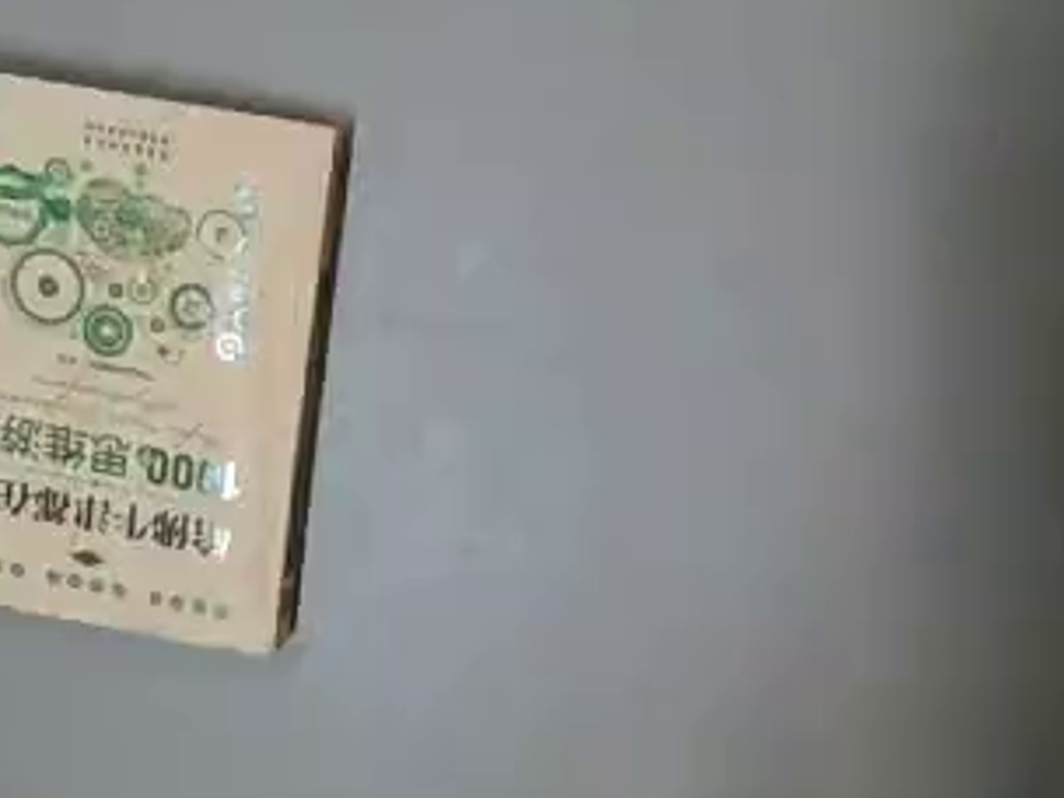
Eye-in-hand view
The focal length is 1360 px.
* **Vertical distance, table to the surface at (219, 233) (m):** 0.019
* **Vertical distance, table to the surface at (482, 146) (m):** 0.000
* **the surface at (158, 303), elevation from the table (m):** 0.018
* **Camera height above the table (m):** 0.564
